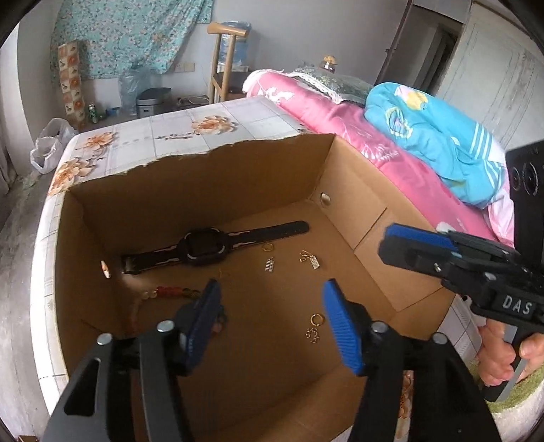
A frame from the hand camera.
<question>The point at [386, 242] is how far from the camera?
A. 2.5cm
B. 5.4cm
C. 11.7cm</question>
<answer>C. 11.7cm</answer>
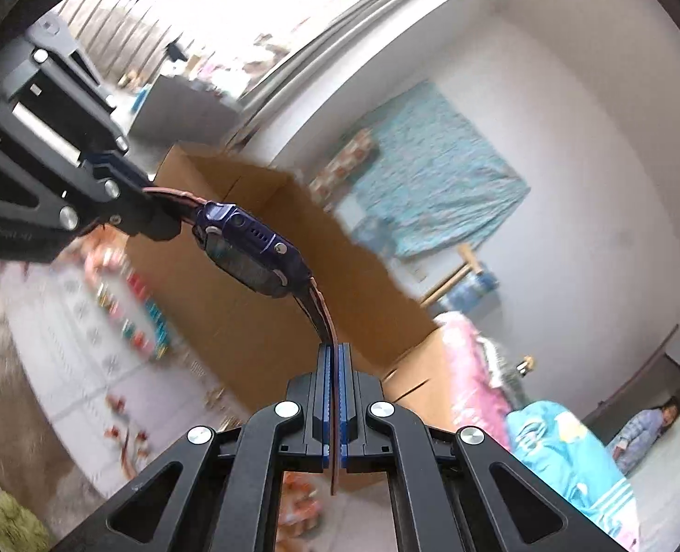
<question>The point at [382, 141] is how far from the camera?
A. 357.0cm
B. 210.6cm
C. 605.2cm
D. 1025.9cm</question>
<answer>B. 210.6cm</answer>
